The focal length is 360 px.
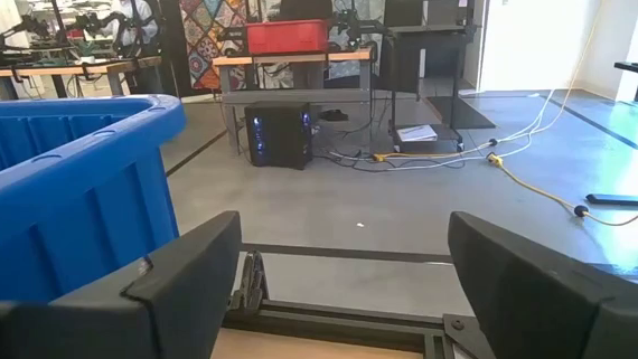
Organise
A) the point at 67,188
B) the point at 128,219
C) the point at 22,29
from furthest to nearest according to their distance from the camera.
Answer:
1. the point at 22,29
2. the point at 128,219
3. the point at 67,188

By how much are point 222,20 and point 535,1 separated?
3983 millimetres

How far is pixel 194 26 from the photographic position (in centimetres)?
494.9

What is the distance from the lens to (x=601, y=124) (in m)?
3.415

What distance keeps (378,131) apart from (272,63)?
115.2cm

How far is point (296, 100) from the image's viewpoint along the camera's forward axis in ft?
9.253

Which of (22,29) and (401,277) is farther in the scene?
(22,29)

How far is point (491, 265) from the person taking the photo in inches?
3.45

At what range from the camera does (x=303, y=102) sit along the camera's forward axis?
9.053ft

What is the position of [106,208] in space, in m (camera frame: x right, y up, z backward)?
(-0.107, -0.015, -0.179)

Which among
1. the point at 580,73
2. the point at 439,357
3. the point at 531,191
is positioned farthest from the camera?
the point at 580,73

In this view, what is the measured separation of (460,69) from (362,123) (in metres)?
0.932

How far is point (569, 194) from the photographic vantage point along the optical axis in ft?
7.382

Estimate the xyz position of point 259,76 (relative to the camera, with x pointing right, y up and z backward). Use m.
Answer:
(-0.508, 0.876, -3.039)

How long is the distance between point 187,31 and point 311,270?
4530 millimetres

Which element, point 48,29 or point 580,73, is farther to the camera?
point 580,73

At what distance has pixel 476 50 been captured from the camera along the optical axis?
472.1 cm

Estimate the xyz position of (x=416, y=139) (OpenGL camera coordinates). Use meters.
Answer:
(0.799, 0.331, -2.953)

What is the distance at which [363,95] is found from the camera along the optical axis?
281.6 centimetres

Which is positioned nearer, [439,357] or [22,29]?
[439,357]

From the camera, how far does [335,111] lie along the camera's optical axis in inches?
120.95

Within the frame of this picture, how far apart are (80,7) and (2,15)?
696mm

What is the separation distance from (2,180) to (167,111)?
0.097 meters
